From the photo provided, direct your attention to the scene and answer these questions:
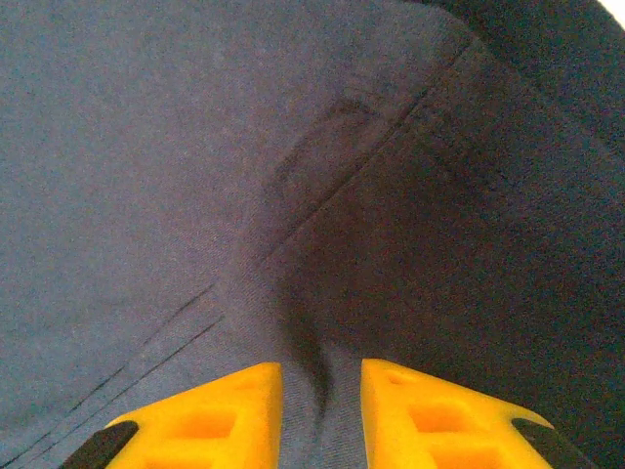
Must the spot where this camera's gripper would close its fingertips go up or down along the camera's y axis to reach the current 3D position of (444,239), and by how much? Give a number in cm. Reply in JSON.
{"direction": "up", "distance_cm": 3.4}

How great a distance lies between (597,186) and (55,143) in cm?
21.0

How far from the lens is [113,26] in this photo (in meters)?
0.155

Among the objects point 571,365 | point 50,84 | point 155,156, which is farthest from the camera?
point 50,84

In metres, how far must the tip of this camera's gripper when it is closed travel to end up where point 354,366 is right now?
0.020

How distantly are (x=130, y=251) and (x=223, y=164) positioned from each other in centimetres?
6.0

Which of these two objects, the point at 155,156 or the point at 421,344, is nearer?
the point at 421,344

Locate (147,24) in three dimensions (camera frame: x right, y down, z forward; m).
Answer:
(-0.063, -0.081, 0.145)

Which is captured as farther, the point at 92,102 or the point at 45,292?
the point at 45,292

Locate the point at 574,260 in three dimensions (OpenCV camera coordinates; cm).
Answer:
(5.7, 0.5, 8.2)

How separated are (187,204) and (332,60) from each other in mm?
71

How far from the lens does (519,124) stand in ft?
0.282

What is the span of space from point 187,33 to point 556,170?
0.410 ft

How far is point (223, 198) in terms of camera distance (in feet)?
0.432

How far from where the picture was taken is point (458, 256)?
94 mm

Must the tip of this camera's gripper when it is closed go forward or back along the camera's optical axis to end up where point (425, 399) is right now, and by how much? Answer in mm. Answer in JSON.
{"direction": "back", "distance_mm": 23}

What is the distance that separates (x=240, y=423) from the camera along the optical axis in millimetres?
63

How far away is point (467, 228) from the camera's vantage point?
9.3cm

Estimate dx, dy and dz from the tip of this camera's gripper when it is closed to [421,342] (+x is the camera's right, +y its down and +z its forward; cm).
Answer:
(2.6, -0.8, 0.7)

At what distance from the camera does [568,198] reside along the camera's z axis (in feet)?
0.268

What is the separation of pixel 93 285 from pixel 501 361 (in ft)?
0.541

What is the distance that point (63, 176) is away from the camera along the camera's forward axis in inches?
7.04

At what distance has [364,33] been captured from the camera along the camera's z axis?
104 mm

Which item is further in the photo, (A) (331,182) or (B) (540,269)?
(A) (331,182)

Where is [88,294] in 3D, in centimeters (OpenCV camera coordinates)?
(-10.2, 2.5, 17.5)

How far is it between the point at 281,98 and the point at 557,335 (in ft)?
0.317

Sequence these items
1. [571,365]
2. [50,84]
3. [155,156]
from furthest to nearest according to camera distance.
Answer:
1. [50,84]
2. [155,156]
3. [571,365]
